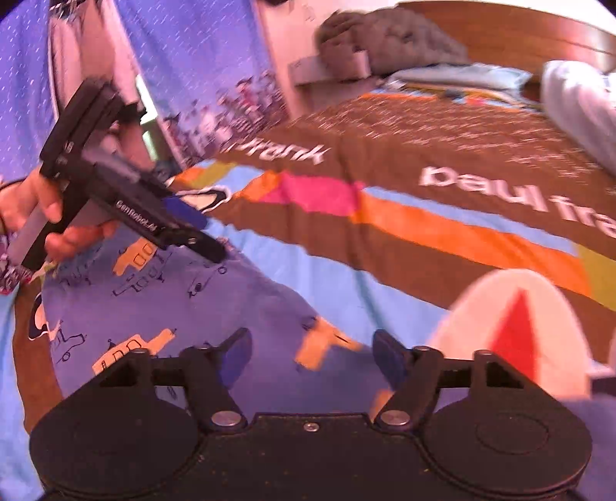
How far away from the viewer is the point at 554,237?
22.5cm

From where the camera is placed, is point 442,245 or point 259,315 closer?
point 259,315

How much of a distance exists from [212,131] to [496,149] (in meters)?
0.921

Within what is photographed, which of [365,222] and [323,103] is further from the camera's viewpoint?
[323,103]

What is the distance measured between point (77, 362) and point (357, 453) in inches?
10.12

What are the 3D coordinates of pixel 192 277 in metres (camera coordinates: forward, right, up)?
(0.249, -0.110, -0.010)

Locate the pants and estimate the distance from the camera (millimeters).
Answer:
[184,308], 228 millimeters

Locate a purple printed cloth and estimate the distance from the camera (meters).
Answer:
(192, 50), 0.766 meters

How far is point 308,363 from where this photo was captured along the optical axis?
0.577 ft

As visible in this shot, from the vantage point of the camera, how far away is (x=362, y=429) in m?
0.053

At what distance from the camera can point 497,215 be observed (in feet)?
0.896

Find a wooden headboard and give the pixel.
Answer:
(500, 27)

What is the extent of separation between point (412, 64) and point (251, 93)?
72.9cm

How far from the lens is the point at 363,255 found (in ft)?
0.842

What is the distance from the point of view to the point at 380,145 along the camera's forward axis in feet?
1.590

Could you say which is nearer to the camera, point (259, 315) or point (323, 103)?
point (259, 315)

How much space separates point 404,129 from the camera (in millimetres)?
567

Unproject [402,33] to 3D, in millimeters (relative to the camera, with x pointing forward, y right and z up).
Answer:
(1003, 440, 1127)

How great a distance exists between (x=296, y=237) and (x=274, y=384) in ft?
0.534

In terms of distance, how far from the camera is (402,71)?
1.051 metres
